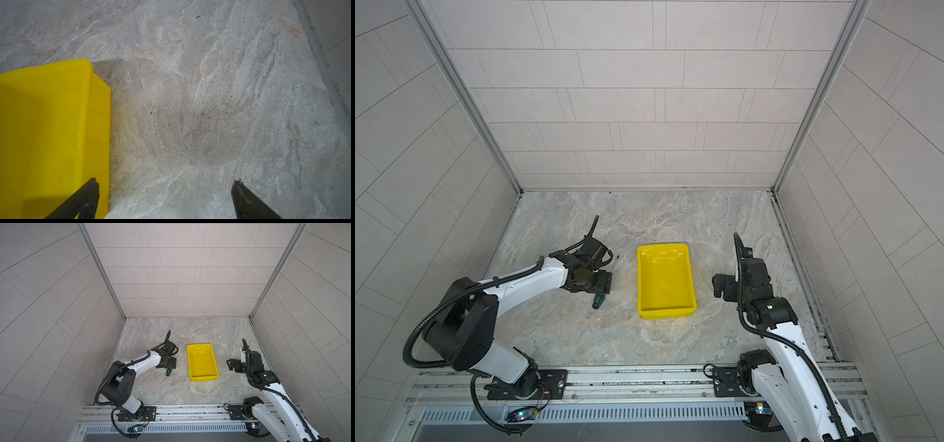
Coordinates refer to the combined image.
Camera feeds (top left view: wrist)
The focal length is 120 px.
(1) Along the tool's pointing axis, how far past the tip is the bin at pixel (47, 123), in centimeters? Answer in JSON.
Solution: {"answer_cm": 16.0}
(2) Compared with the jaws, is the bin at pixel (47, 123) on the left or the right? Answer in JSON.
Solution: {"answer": "left"}
